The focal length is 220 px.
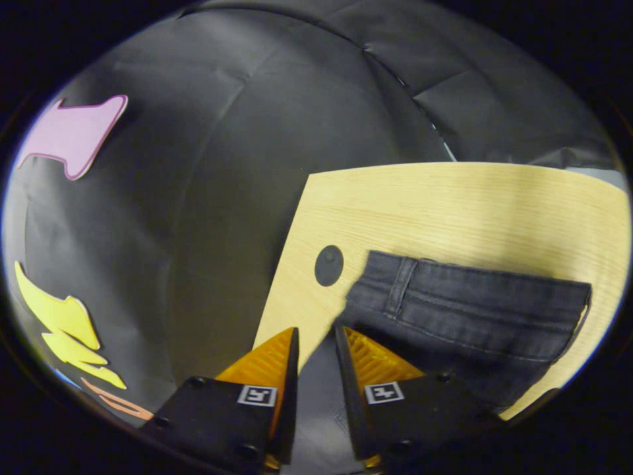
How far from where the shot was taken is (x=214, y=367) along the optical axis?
0.303 m

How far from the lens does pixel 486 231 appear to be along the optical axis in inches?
4.46

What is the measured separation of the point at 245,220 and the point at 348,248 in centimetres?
17.3

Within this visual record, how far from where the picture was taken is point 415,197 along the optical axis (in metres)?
0.175

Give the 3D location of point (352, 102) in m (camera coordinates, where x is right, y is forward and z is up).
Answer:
(0.066, 0.309, 0.282)

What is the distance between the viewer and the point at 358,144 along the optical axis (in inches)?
13.68

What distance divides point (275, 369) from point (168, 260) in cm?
24.7

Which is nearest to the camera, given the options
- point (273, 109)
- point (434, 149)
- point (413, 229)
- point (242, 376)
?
point (242, 376)

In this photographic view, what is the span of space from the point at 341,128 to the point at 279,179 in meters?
0.154

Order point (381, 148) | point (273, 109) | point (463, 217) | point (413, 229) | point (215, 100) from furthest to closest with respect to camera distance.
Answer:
point (381, 148)
point (273, 109)
point (215, 100)
point (413, 229)
point (463, 217)

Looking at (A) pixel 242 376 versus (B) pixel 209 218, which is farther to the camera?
(B) pixel 209 218

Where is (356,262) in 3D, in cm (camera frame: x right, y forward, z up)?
(4.2, 21.8, -2.9)

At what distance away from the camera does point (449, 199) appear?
0.476ft

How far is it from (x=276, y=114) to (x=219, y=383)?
14.74 inches

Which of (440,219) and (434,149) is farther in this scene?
(434,149)

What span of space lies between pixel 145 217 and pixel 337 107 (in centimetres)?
36.4

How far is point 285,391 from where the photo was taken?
0.063 meters

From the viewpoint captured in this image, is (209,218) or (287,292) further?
(287,292)

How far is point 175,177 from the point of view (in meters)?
0.231

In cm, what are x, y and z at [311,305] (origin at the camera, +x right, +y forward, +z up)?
(-0.6, 26.1, -10.0)

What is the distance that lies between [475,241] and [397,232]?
0.076 metres

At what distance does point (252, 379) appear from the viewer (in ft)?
0.236

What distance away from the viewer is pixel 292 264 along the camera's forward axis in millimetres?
331
